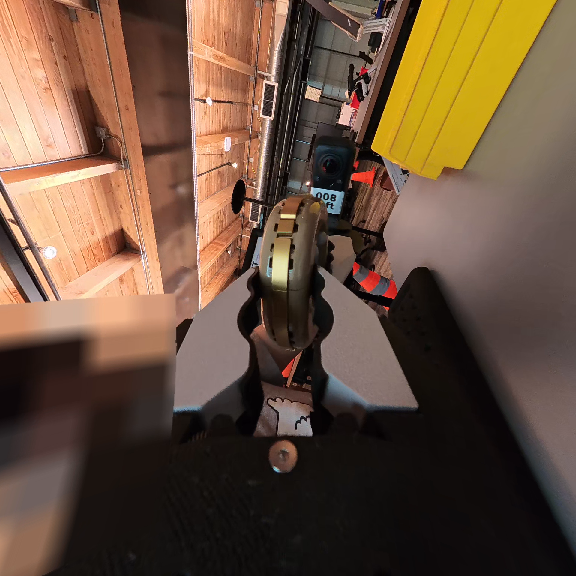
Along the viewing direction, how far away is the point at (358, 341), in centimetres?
That's 8.3 centimetres.
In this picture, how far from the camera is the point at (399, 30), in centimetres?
It's about 108.9 centimetres away.
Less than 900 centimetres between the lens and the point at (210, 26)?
Yes.
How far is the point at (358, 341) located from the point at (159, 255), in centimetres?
Approximately 395.2 centimetres.
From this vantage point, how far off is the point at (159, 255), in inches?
Looks like 138.3 inches.
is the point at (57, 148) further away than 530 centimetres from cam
No.
